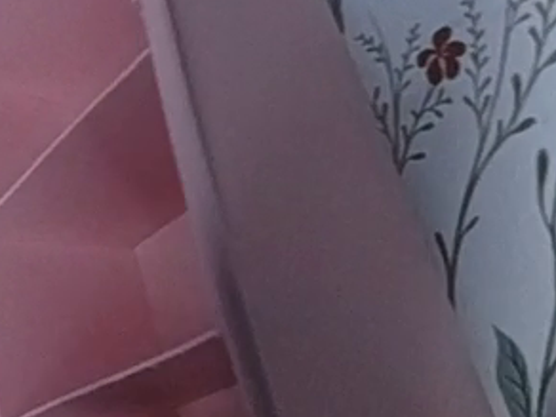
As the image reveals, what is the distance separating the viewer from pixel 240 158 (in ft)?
0.340

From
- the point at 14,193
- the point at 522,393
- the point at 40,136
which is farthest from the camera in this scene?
the point at 40,136

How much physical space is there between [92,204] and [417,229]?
98 millimetres

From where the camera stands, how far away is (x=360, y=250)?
0.409ft

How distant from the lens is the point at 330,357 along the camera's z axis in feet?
0.327

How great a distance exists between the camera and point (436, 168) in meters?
0.160

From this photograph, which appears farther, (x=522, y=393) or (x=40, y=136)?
(x=40, y=136)

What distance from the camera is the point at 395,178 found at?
0.528 ft

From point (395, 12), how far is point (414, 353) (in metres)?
0.095

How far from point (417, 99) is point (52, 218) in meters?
0.112

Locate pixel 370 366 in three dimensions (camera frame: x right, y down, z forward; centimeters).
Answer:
(1.5, 2.7, 10.8)

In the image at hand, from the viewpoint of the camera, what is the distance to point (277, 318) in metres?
0.093

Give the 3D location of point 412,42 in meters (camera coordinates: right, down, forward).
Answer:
(0.036, -0.044, 0.166)

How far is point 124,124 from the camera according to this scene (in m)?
0.163

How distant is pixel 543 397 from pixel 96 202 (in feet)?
0.445

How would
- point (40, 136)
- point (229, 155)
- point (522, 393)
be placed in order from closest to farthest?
point (229, 155) < point (522, 393) < point (40, 136)

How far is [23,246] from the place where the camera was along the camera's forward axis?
19.0 cm

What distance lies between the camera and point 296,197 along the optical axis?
113mm

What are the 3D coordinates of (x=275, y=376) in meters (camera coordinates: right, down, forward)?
(-0.001, 0.023, 0.087)

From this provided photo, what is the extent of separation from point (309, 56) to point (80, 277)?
106 mm

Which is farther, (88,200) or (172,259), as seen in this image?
(172,259)

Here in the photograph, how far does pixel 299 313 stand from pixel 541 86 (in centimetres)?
8.5

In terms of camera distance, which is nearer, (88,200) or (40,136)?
(88,200)
